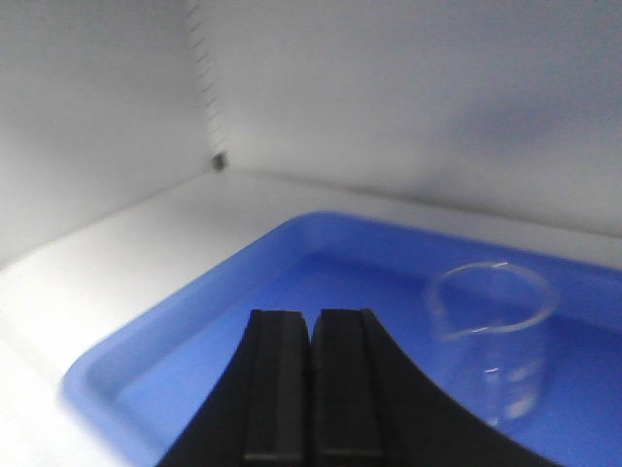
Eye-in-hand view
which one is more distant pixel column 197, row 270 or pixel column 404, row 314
Pixel column 197, row 270
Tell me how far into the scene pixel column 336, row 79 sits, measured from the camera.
54.5 centimeters
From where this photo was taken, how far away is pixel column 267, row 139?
63.9 centimeters
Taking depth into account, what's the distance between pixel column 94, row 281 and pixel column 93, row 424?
24.0 centimeters
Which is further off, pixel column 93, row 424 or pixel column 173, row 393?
Pixel column 173, row 393
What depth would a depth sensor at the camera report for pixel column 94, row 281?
49.2 centimeters
